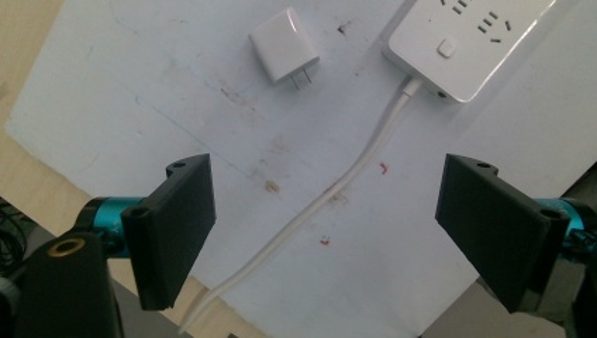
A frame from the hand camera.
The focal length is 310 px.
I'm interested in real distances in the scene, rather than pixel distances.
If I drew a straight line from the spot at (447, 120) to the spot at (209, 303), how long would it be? 31.7 cm
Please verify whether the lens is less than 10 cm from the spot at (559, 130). No
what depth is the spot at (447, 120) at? 28.4 cm
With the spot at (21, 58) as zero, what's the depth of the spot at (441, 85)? -6.9 cm
